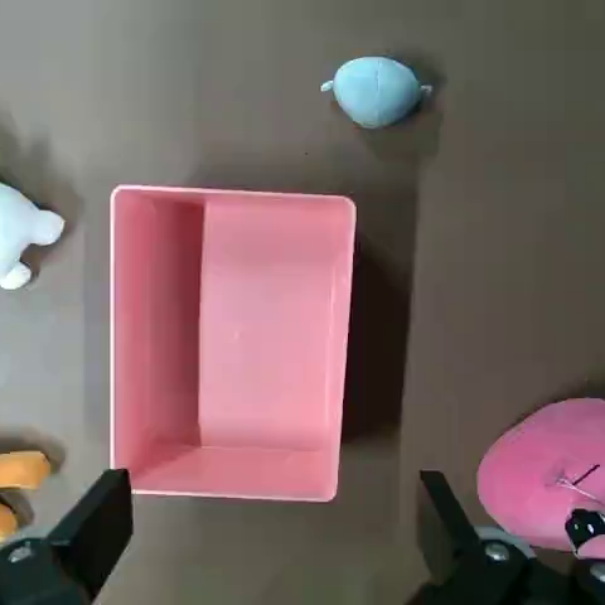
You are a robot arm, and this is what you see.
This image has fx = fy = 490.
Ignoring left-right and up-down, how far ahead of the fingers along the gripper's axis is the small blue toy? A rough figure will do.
approximately 37 cm
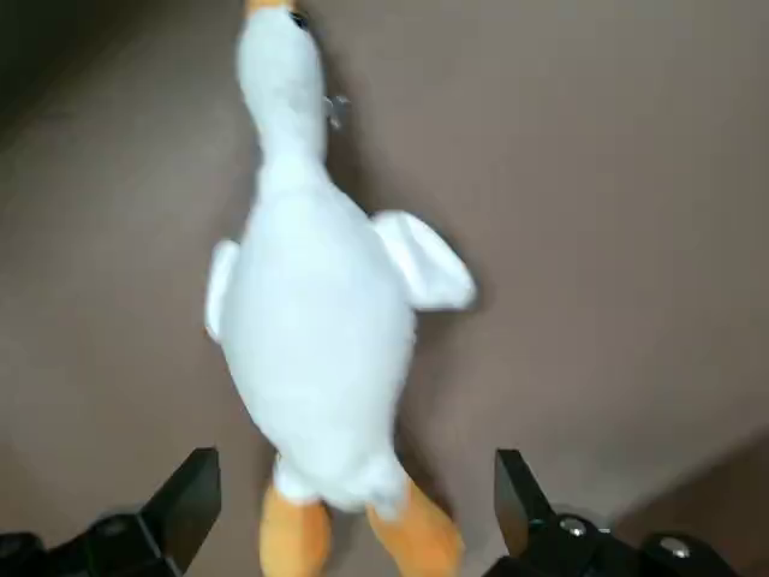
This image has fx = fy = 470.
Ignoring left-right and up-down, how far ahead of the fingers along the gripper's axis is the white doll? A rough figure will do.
approximately 7 cm
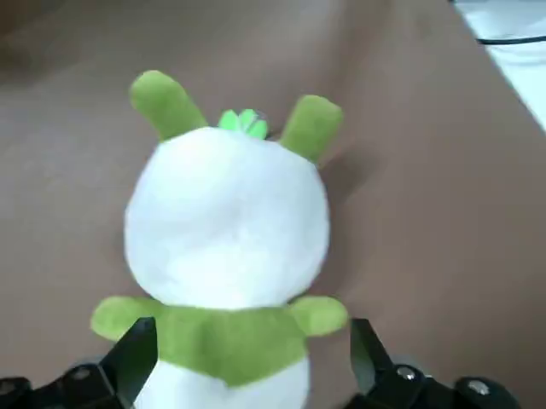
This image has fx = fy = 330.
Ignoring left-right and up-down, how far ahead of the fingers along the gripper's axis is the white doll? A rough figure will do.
approximately 4 cm
